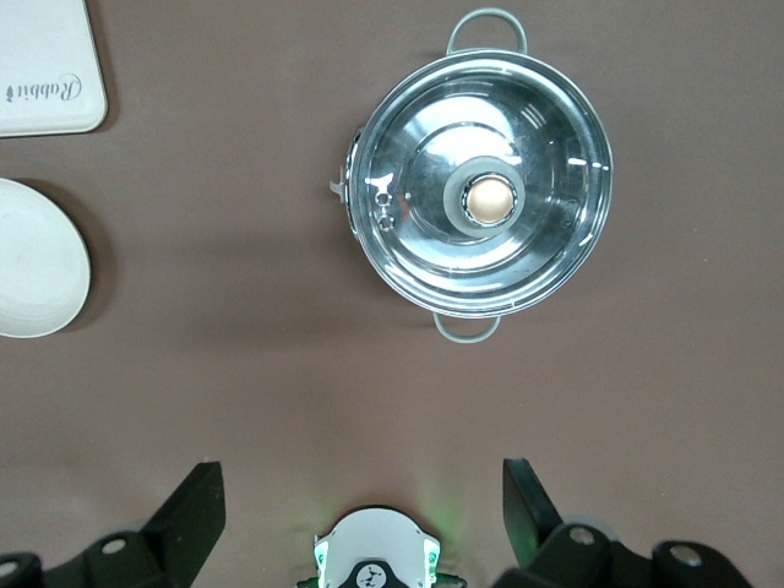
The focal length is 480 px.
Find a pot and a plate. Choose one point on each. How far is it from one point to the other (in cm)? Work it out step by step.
Pot: pixel (474, 186), depth ≈ 38.3 cm
Plate: pixel (44, 262), depth ≈ 58.6 cm
Difference across the image ≈ 50.4 cm
Depth difference = 58.6 - 38.3 = 20.3 cm
Total distance = √(difference across the image² + depth difference²) = √(50.4² + 20.3²) = 54.3 cm
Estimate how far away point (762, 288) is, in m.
0.59
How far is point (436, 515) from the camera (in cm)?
69.7
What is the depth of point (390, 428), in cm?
65.5
